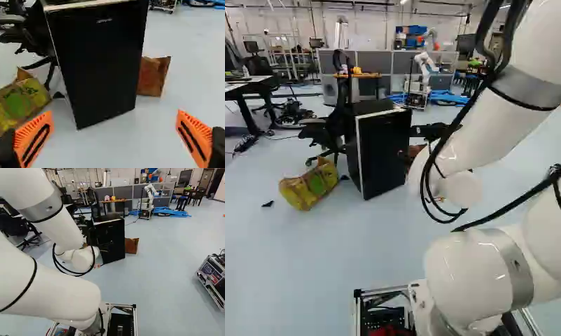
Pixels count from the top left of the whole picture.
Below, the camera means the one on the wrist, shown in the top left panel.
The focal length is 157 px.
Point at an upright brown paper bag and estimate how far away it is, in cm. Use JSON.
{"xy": [152, 76], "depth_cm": 126.7}
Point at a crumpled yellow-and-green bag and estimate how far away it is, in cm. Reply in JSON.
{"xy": [15, 103], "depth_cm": 108.7}
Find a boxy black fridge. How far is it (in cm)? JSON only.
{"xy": [96, 57], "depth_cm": 78.6}
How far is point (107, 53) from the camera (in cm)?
79.8
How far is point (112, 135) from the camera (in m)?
1.070
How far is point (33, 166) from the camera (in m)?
0.929
